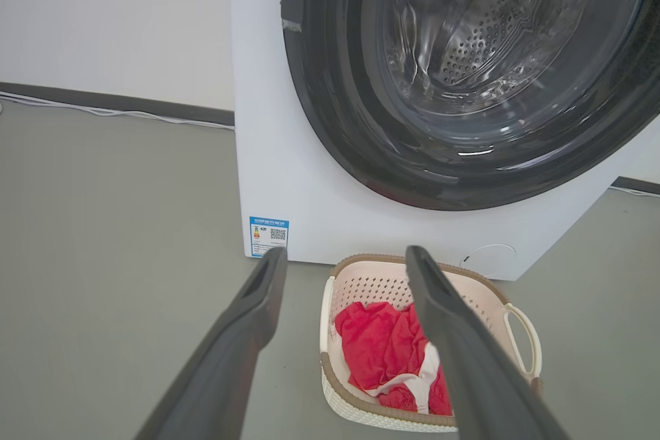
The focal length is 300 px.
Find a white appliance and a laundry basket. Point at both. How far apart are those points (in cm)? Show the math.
White appliance: at (486, 217), depth ≈ 51.7 cm
Laundry basket: at (366, 280), depth ≈ 50.1 cm
Difference across the image ≈ 23.5 cm
Depth difference = 51.7 - 50.1 = 1.6 cm
Total distance = √(difference across the image² + depth difference²) = √(23.5² + 1.6²) = 23.6 cm
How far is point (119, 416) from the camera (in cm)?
38.9
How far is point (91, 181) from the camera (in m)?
0.698
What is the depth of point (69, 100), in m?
0.919
